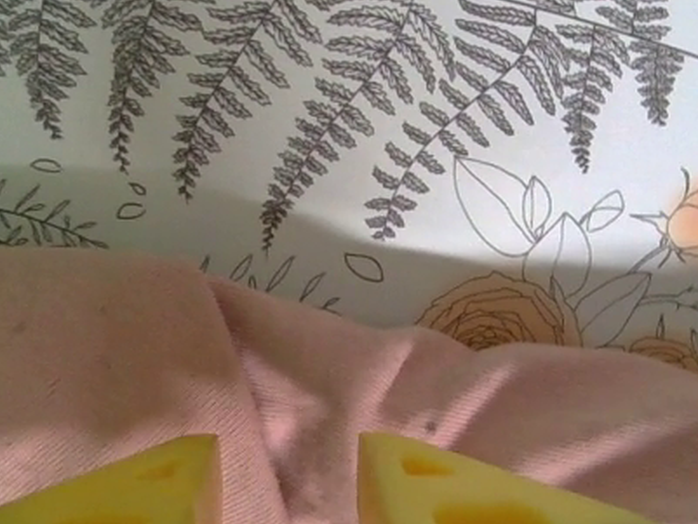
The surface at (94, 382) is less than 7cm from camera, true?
no
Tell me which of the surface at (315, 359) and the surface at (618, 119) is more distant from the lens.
the surface at (618, 119)
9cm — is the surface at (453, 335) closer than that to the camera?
no
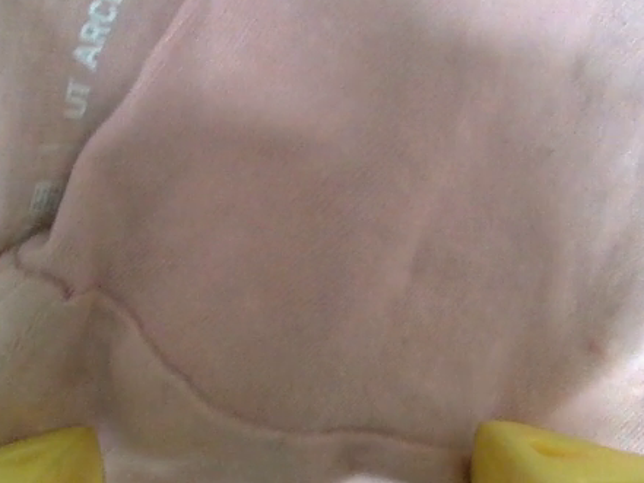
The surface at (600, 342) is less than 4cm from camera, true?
no
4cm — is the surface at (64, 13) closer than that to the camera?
no
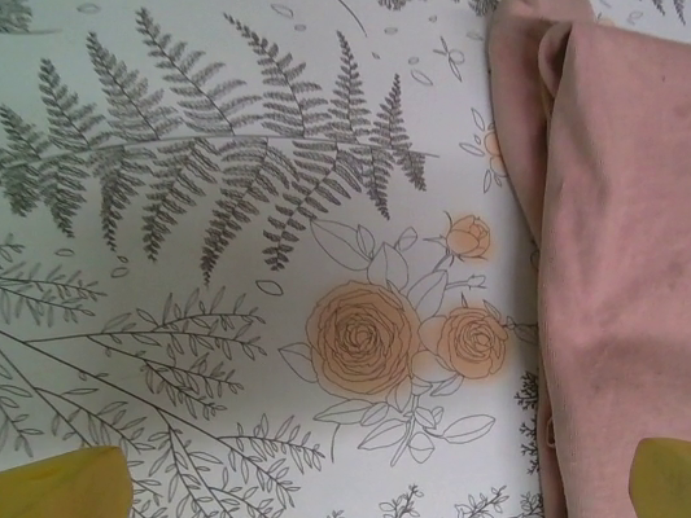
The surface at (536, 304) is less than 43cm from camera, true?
yes
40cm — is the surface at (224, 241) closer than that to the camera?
yes
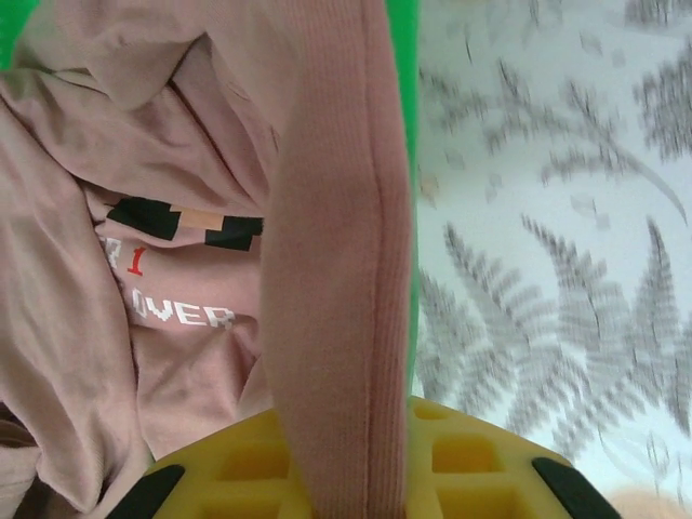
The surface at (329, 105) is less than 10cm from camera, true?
yes
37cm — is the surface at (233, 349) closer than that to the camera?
yes
